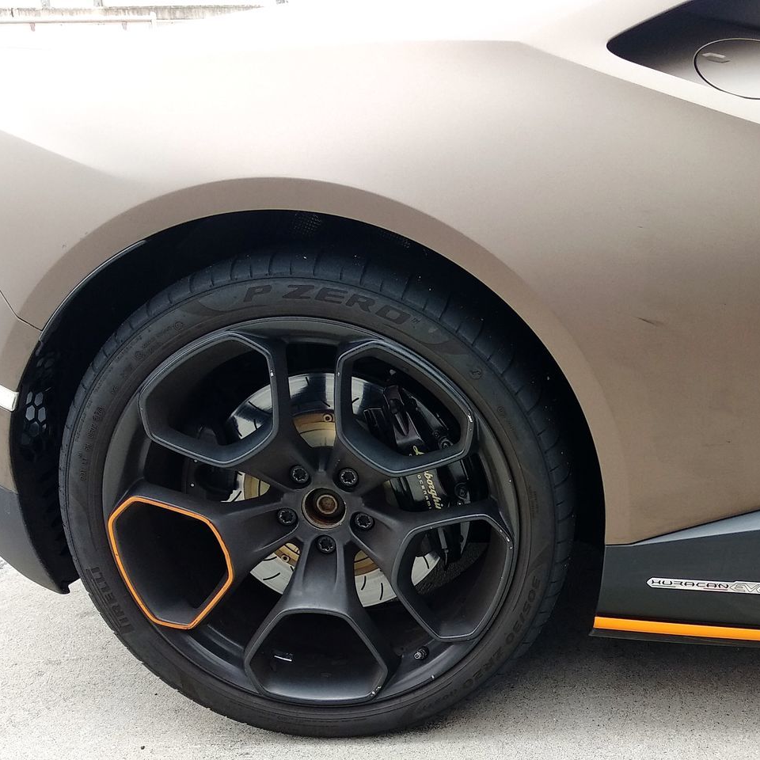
Please estimate how far the brake caliper located at (418, 442) lies from the pirelli tire located at (425, 342). Tell me briefly.
They're about 0.21 m apart.
distance camera the spot at pixel (179, 199)
Tell me briefly.
The camera is 1.26 m from the spot at pixel (179, 199).
What's the range from the camera to the pirelli tire? Tell me briefly.
Looks like 1.29 m.
depth of the brake disc
Tell me briefly.
The depth is 1.48 m.
Compute the depth of the huracan evo badge in camera coordinates. Tell me briefly.
1.33 m or so.
The brake caliper: less than 0.64 m from camera? (yes/no)
no
How much distance separates the camera from the rear wheel? Tell me briefly.
Roughly 1.41 m.
